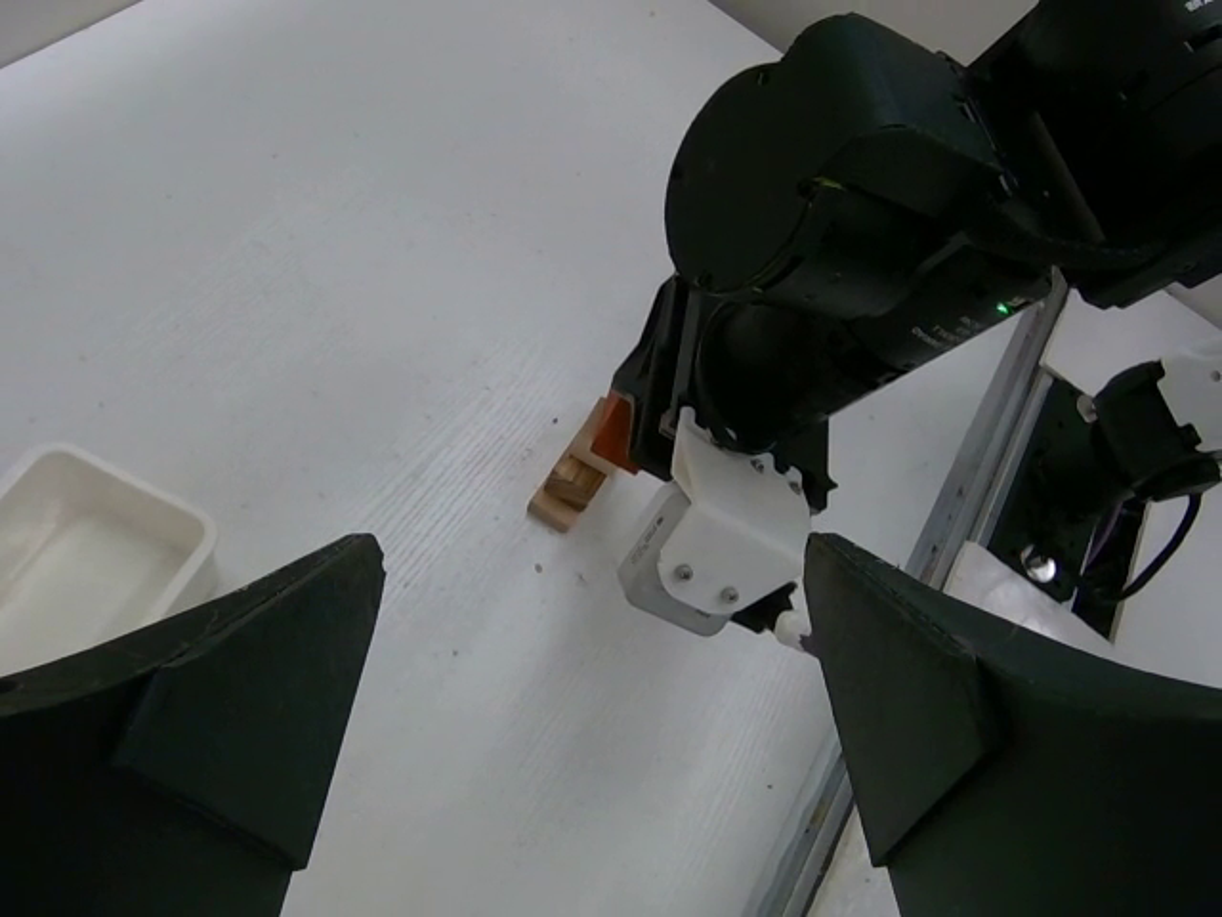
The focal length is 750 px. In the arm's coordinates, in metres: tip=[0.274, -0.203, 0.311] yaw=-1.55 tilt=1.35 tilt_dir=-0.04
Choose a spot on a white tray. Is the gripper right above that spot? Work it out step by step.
White tray: pixel (104, 554)
Spot straight below the gripper: (473, 732)
Gap right in the picture ≈ -0.203 m
Gap up in the picture ≈ 0.084 m
Picture right, in the arm's axes = (cos(yaw), sin(yaw)) = (cos(-1.55), sin(-1.55)) = (0.021, -1.000)
Picture up, in the arm's axes = (-sin(yaw), cos(yaw)) = (1.000, 0.021)
Move = gap right × picture right + gap up × picture up = -0.203 × (0.021, -1.000) + 0.084 × (1.000, 0.021) = (0.080, 0.205) m
New position = tip + move = (0.274, -0.203) + (0.080, 0.205) = (0.354, 0.002) m
Distance to move = √(0.080² + 0.205²) = 0.220 m
Lined up (within 0.02 m)? 0.220 ≥ 0.02, so no
